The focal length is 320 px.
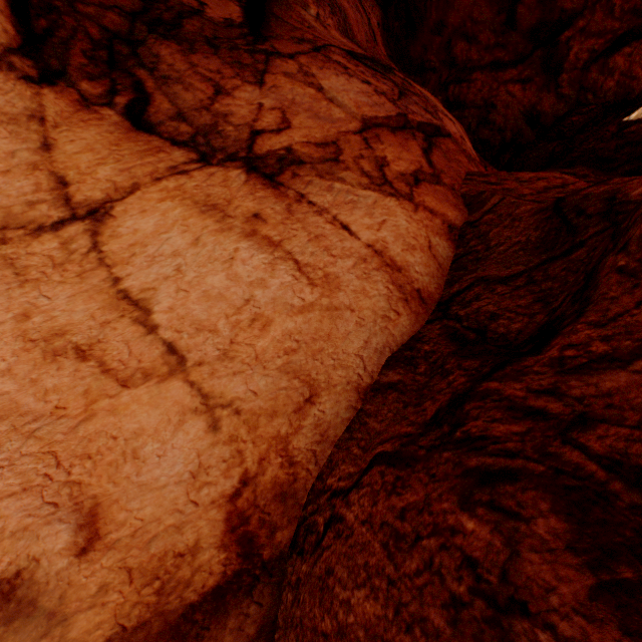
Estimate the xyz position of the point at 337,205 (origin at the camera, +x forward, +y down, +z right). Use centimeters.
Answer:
(329, -119, 17)

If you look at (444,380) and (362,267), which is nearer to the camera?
(444,380)

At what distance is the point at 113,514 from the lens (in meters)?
2.34

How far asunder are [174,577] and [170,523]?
0.40 meters

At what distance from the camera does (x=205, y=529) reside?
2.53 metres

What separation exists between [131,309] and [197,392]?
86 cm

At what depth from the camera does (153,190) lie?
2.97m

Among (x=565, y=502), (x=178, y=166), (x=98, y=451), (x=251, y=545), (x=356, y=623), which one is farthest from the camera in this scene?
(x=178, y=166)

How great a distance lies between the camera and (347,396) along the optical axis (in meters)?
2.90

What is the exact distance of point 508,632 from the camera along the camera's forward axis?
103cm

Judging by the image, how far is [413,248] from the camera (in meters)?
3.36

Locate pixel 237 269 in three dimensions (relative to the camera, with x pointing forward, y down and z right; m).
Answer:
(2.88, -0.46, -0.75)

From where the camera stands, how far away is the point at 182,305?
269cm

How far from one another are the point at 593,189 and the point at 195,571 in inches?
178

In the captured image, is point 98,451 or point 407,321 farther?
point 407,321

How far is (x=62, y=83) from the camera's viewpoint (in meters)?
3.20

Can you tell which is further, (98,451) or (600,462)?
(98,451)

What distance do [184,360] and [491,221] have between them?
342 centimetres

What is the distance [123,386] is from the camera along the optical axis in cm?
247

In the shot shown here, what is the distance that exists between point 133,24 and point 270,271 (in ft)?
12.1

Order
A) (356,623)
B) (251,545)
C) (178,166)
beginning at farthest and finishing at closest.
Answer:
(178,166)
(251,545)
(356,623)

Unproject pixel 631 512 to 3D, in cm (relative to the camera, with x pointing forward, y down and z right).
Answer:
(116, 69, 112)

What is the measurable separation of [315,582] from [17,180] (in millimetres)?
4000
